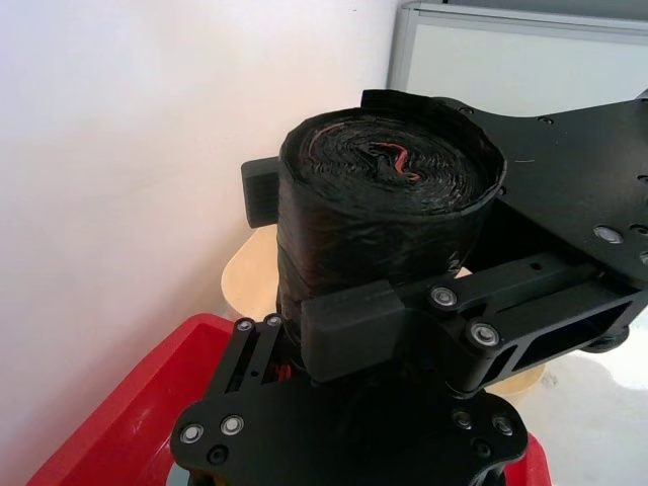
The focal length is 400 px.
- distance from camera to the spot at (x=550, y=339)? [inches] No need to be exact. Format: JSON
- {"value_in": 3}
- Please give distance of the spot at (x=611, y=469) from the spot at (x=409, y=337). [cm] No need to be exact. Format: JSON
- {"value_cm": 30}
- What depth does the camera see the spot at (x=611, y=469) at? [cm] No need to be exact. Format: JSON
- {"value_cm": 28}
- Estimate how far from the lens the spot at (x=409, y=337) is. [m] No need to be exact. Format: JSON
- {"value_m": 0.10}
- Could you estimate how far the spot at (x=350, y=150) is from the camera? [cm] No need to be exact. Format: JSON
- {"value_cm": 11}
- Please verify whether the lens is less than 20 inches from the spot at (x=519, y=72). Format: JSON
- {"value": false}
